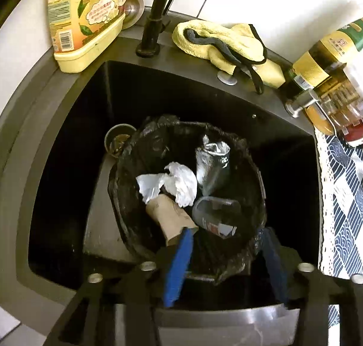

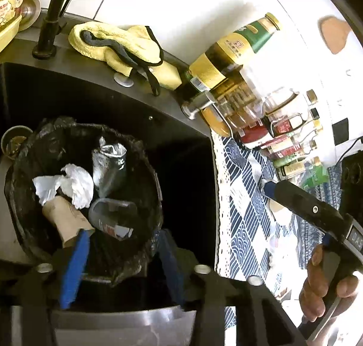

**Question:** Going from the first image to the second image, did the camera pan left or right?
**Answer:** right

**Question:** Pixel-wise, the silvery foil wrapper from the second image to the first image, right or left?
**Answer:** right

